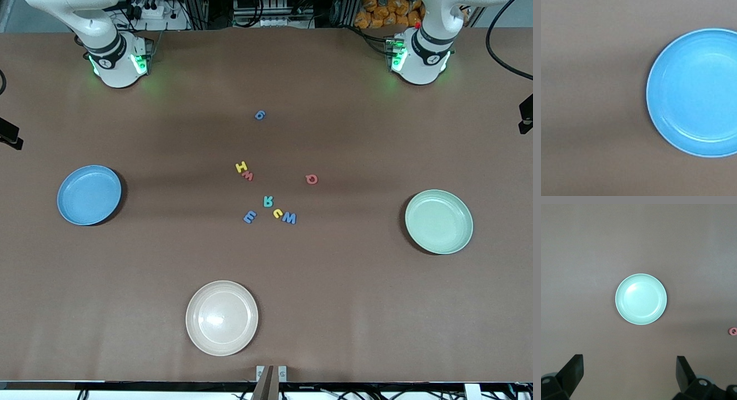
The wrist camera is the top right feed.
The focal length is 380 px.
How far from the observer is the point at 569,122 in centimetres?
62.3

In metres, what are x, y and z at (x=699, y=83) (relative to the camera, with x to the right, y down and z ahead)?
(0.093, -0.022, 0.578)

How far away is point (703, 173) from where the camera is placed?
618 mm

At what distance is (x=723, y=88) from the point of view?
1.889 feet

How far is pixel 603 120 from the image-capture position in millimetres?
615

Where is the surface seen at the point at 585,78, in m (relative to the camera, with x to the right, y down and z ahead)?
(-0.080, -0.030, 0.601)

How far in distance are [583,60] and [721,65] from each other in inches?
8.28

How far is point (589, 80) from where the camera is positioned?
602 millimetres

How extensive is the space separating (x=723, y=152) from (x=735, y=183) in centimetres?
7.0

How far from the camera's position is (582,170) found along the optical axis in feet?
2.104

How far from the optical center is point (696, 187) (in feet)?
2.052

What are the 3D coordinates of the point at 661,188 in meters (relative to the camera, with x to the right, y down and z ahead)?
(0.038, 0.147, 0.633)

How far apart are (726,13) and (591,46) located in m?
0.208

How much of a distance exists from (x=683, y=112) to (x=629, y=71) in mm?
104

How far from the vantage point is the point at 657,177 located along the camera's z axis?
62.9 centimetres

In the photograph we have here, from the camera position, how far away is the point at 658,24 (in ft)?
1.859
